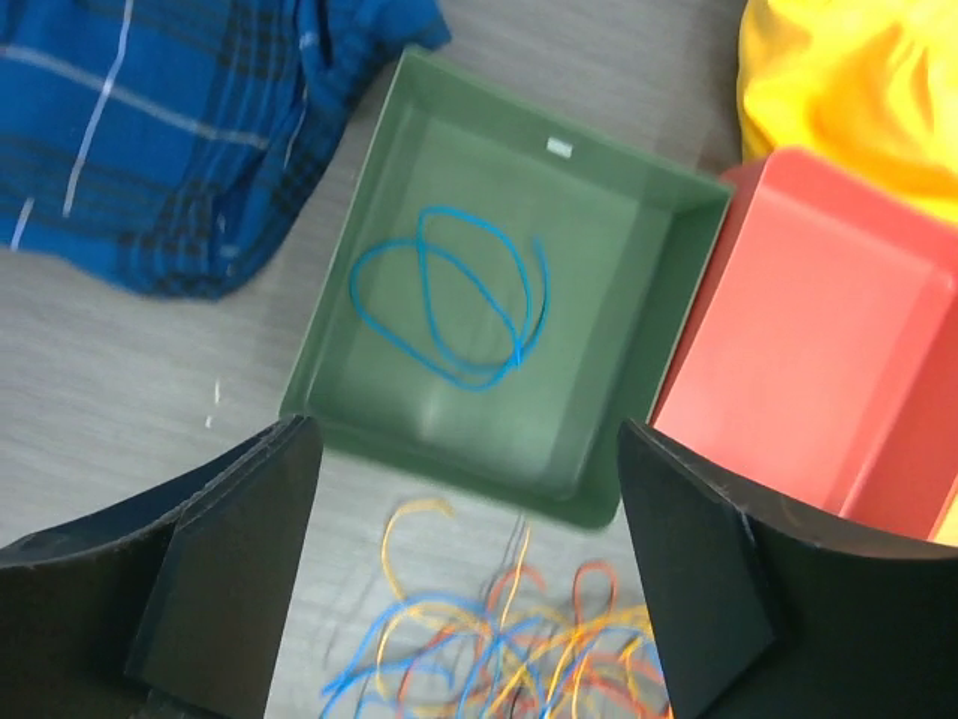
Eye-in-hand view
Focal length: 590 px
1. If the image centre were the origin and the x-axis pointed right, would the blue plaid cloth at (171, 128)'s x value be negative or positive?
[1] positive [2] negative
[2] negative
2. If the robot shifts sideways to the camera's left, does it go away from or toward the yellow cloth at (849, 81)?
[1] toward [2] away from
[2] away from
